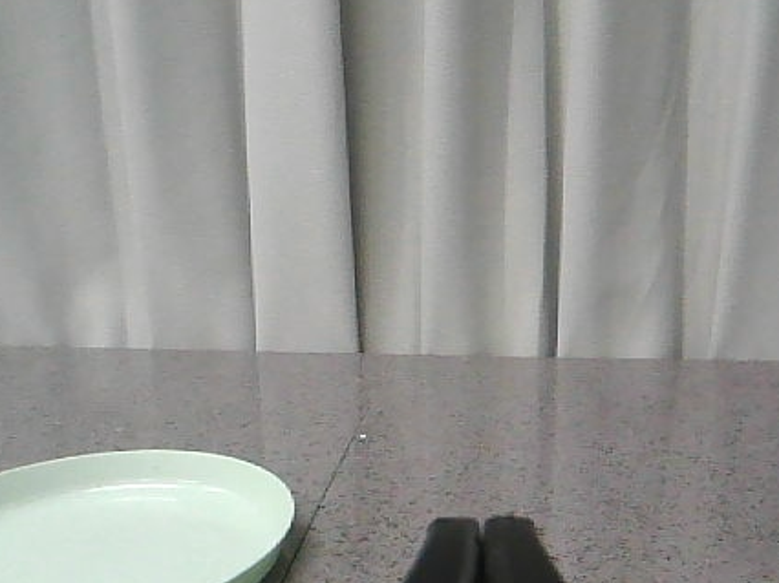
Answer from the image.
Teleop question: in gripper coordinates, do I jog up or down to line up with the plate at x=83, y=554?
down
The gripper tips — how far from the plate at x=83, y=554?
~37.0cm
